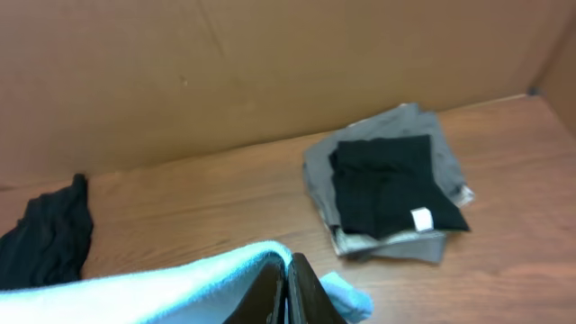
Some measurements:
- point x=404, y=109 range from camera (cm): 59
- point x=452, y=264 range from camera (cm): 53
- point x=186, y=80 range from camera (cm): 60
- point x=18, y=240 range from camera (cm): 77
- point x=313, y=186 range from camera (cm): 58
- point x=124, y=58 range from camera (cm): 54
